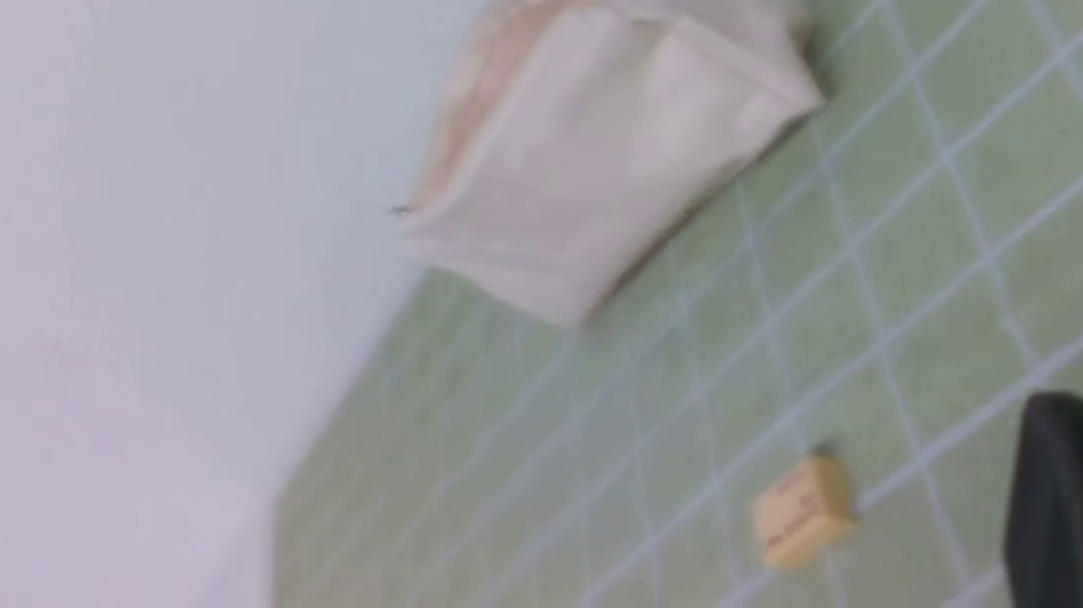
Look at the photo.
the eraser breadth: 1.1 inches.
